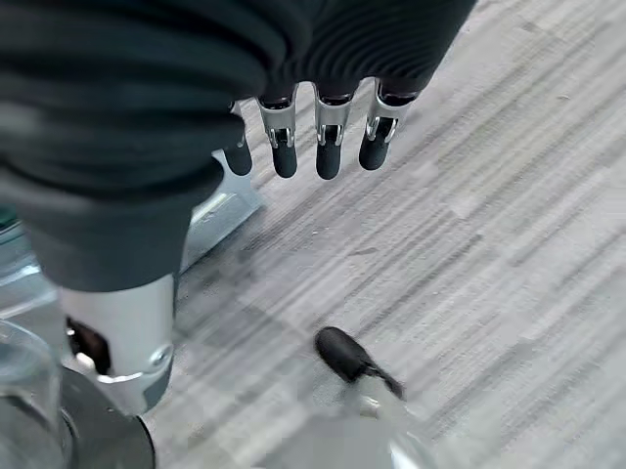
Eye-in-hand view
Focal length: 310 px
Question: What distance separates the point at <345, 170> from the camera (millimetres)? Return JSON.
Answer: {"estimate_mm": 640}

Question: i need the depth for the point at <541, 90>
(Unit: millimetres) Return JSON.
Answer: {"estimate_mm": 608}

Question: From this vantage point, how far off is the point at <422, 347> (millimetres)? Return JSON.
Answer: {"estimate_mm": 544}

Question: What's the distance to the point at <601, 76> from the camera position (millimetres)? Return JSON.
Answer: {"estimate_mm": 594}

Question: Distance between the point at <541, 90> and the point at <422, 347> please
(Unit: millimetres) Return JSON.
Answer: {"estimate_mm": 559}

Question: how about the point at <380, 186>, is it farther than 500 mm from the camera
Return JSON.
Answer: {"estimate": true}

